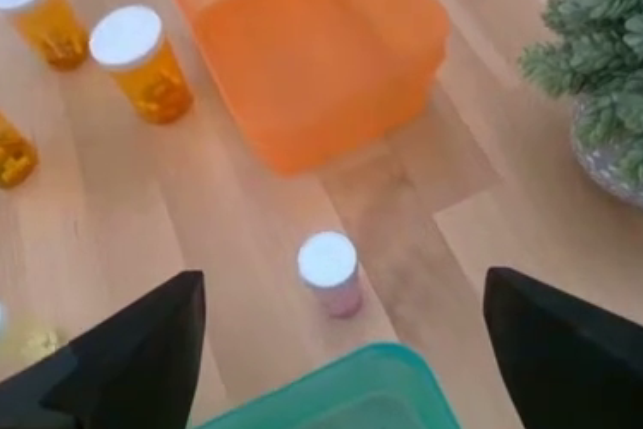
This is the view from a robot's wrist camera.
Operator: Does the extended centerline of the gripper come within 4 centimeters of the small pink bottle at (328, 271)?
Robot: no
Operator: If I'm looking through this camera, how far away is the small pink bottle at (328, 271)?
Robot: 24.7 centimeters
